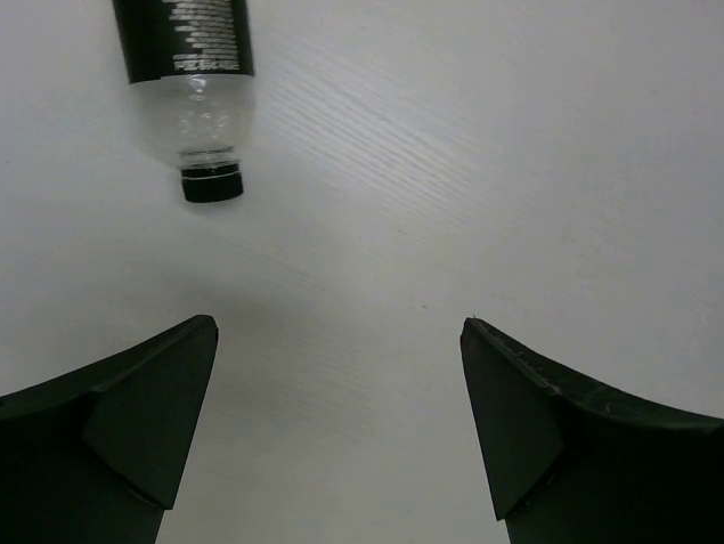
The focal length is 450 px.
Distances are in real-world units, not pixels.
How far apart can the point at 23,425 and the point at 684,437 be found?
0.284ft

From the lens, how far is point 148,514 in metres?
0.102

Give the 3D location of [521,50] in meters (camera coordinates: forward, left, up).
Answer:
(0.282, -0.100, 0.139)

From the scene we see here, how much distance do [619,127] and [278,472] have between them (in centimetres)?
32.6

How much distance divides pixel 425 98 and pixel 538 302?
0.516ft

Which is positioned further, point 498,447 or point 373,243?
point 373,243

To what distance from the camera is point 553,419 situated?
0.081 meters

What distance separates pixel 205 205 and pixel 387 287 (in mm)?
122

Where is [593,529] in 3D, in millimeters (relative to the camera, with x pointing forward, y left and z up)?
(72, -38, -42)

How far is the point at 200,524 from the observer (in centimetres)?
29.1

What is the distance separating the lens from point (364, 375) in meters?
0.297

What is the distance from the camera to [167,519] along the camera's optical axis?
0.286 m

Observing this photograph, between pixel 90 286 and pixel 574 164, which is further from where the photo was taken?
pixel 574 164

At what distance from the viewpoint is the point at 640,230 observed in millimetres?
319

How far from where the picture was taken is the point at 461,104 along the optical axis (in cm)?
28.0

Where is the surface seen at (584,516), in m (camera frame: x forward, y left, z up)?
(0.073, -0.036, -0.040)

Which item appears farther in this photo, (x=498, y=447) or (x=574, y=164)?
(x=574, y=164)

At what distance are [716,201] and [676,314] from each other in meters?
0.086

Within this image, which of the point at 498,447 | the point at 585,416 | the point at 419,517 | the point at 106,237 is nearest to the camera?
the point at 585,416

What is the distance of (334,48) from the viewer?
0.857ft

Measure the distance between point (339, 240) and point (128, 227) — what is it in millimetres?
123

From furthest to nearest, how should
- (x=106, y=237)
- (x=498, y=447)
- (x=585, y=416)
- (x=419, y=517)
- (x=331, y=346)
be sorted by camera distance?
1. (x=419, y=517)
2. (x=331, y=346)
3. (x=106, y=237)
4. (x=498, y=447)
5. (x=585, y=416)

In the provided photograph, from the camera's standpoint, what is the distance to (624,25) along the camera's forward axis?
0.292 metres
